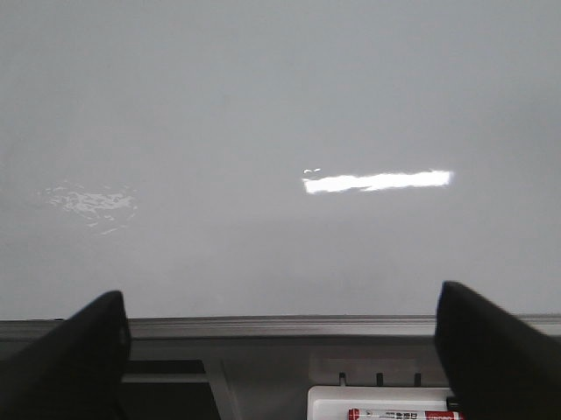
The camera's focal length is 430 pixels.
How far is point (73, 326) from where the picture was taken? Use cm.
9.1
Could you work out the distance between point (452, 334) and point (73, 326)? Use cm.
8.8
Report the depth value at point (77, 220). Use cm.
41.7
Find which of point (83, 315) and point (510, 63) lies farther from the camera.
point (510, 63)
